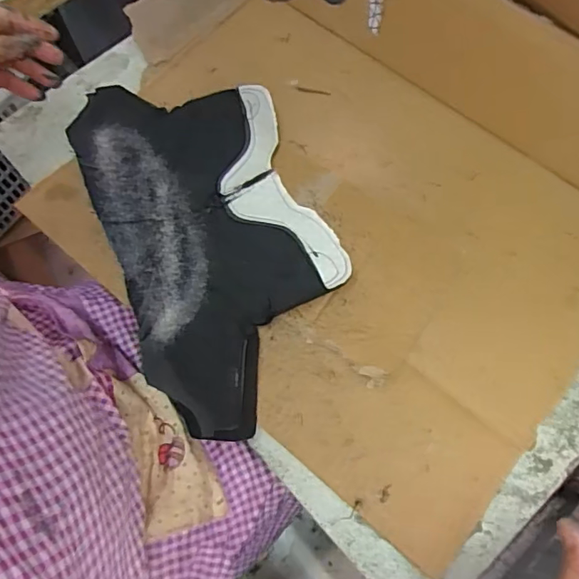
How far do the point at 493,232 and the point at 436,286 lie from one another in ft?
0.283

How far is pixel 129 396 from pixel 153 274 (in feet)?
0.386

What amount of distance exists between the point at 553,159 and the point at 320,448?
373mm

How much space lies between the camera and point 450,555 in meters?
0.420

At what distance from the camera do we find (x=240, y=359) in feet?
1.523

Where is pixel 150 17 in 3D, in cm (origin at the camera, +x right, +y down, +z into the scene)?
(-16.1, -31.3, 60.1)

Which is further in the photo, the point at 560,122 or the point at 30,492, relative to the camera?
the point at 560,122

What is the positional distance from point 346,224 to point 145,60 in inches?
12.26

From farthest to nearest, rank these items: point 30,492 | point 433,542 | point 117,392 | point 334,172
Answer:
point 334,172, point 117,392, point 433,542, point 30,492

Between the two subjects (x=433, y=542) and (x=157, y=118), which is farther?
(x=157, y=118)

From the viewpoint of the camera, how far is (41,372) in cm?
36.6

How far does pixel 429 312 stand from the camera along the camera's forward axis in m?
0.493

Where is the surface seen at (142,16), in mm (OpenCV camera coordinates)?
(-169, -313, 600)

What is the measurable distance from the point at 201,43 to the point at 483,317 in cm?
43.9

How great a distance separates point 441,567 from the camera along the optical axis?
0.418 m

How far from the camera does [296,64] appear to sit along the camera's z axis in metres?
0.600

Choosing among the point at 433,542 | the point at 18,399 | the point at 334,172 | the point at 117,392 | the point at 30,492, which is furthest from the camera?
the point at 334,172

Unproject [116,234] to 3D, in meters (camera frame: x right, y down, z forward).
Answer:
(-0.164, -0.052, 0.495)

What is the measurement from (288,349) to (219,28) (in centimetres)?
39.1

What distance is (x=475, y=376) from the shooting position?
47.6 centimetres

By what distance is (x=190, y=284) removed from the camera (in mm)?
486

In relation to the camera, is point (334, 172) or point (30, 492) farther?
point (334, 172)

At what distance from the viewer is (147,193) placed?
0.505 metres
